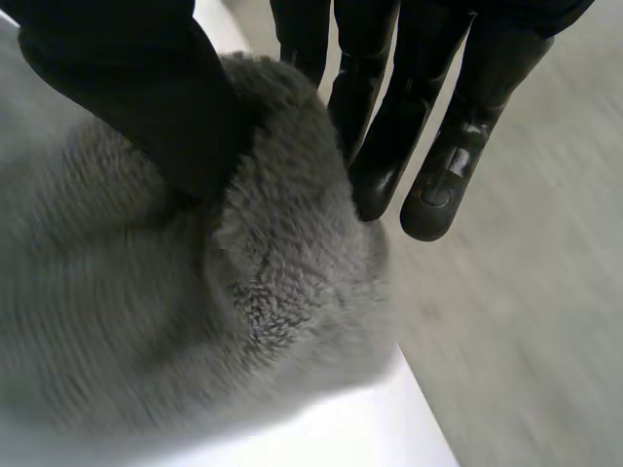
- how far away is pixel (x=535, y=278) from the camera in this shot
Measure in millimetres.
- Around 536 mm.
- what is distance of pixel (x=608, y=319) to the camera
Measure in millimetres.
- That's 495 mm.
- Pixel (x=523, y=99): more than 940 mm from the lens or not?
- No.
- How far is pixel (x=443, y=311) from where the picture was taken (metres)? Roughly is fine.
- Approximately 0.59 m.
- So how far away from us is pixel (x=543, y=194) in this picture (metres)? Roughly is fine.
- Roughly 0.54 m.
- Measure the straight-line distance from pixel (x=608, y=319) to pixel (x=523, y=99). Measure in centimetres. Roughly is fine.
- I get 33 cm.
